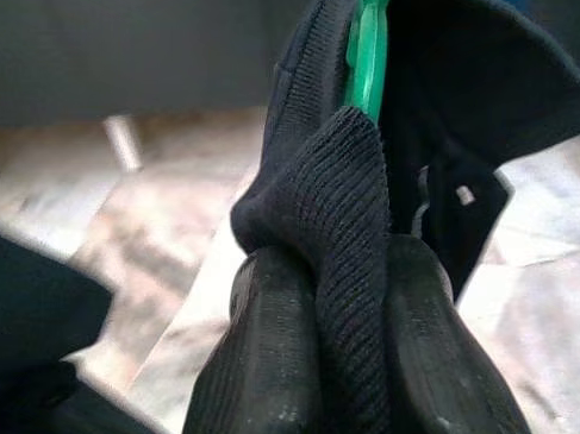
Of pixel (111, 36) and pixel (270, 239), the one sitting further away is pixel (111, 36).
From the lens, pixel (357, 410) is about 6.0 cm away.
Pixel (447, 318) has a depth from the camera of 6.3 cm.
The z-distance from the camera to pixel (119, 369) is 88.2 cm.
